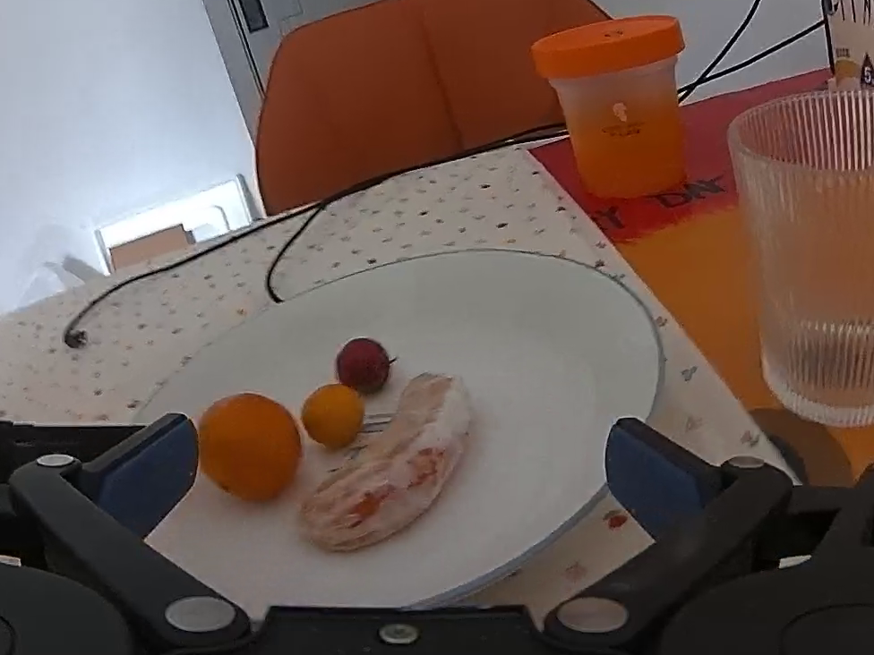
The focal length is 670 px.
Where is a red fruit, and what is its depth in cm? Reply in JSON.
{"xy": [362, 364], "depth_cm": 27.7}
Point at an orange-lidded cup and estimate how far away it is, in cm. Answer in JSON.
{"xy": [611, 73], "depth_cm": 38.5}
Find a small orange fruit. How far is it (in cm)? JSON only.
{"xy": [247, 432], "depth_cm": 22.8}
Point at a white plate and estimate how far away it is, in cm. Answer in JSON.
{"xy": [556, 352], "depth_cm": 25.8}
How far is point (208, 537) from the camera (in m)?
0.223
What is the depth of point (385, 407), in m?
0.276
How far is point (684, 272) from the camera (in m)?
0.321
